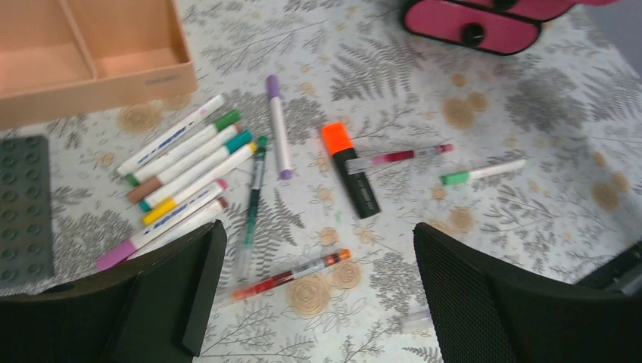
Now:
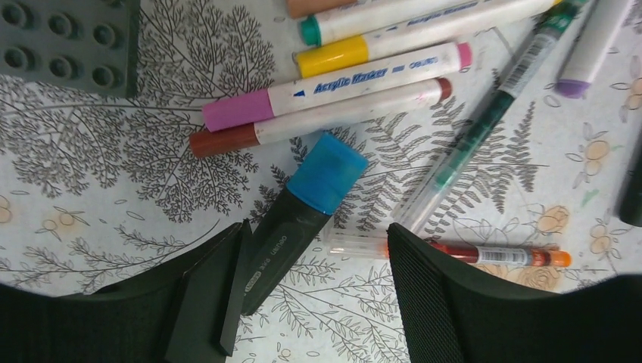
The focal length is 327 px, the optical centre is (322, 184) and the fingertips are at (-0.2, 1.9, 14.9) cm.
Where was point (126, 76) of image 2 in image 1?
[47, 266]
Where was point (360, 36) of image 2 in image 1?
[168, 196]
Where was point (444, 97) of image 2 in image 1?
[224, 204]
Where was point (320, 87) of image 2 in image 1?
[156, 225]
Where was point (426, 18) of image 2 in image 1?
[198, 177]
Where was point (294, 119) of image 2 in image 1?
[148, 246]
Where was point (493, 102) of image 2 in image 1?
[251, 195]
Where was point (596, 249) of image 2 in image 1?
[365, 240]
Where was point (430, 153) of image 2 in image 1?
[236, 233]
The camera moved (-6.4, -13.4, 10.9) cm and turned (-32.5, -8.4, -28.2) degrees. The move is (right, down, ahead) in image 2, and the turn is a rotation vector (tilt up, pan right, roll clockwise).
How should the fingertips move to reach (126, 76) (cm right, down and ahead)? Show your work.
In image 1: (47, 266)
Lens distortion: small
Without the rotation = (47, 266) rotated by (32.5, 8.4, 28.2) degrees = (130, -52)
Disparity in y = -52 - 76 = -128 px
Pixels from centre = -52 - 184 = -236 px
Depth = (focal length * move down - pixels from centre * move ahead) / disparity = (327 * (-13.4) - (-236) * 10.9) / (-128) = (-4381.8 - (-2572.4)) / (-128) = -1809.4 / (-128) = 14.1 cm
Right of the camera ~ -8.6 cm
Down from the camera ~ -4.8 cm
From the fingertips = (right, down, depth) - fingertips = (-8.6, -4.8, 14.1) - (-0.2, 1.9, 14.9) = (-8.4, -6.7, -0.8) cm
Between the fingers? no
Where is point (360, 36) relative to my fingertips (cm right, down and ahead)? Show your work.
In image 1: (168, 196)
Lens distortion: small
Without the rotation = (168, 196) rotated by (32.5, 8.4, 28.2) degrees = (261, -76)
Disparity in y = -76 - 36 = -112 px
Pixels from centre = -76 - 184 = -260 px
Depth = (focal length * move down - pixels from centre * move ahead) / disparity = (327 * (-13.4) - (-260) * 10.9) / (-112) = (-4381.8 - (-2834)) / (-112) = -1547.8 / (-112) = 13.8 cm
Right of the camera = (x - centre x) * depth / focal length = (360 - 322) * 13.8 / 327 = 1.6 cm
Down from the camera = (y - centre y) * depth / focal length = (36 - 184) * 13.8 / 327 = -6.2 cm
From the fingertips = (right, down, depth) - fingertips = (1.6, -6.2, 13.8) - (-0.2, 1.9, 14.9) = (1.8, -8.1, -1.1) cm
Between the fingers? no
